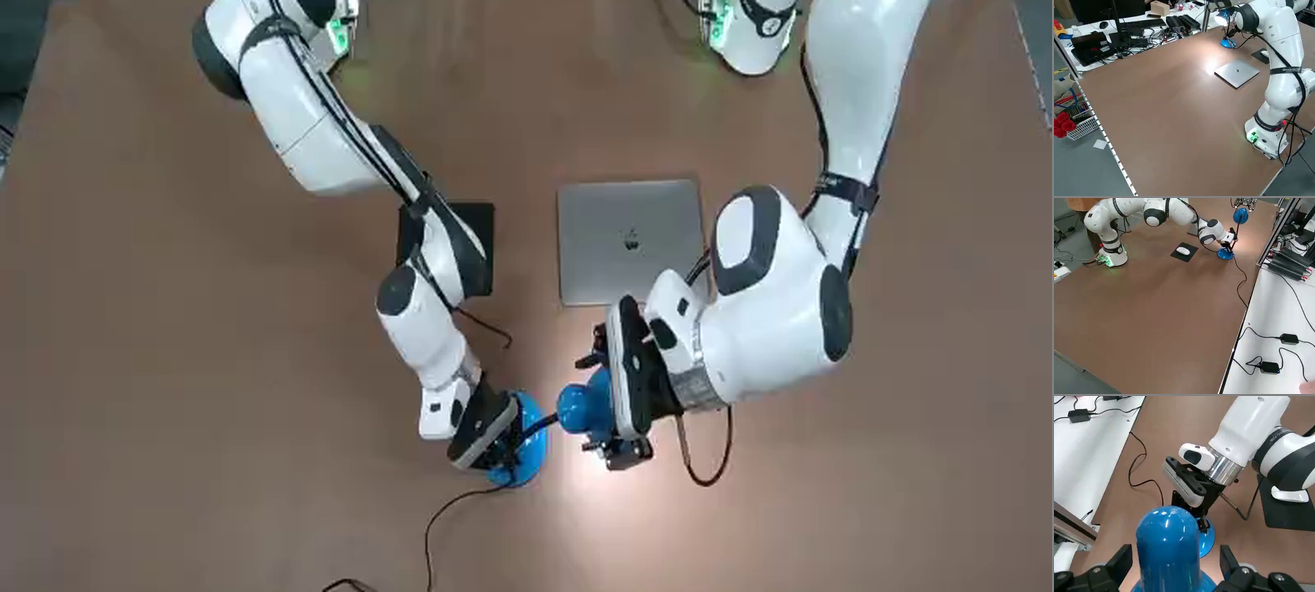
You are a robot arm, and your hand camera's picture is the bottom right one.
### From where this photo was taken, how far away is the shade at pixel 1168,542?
It's roughly 0.123 metres from the lens.

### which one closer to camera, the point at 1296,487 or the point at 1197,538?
Going with the point at 1197,538.

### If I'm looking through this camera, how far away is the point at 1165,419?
That's 0.755 metres.

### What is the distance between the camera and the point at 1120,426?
Approximately 0.740 metres.

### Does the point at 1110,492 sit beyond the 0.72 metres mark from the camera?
No

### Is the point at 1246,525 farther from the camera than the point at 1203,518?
Yes

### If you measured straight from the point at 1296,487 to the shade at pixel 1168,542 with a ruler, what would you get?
They're about 0.273 metres apart.

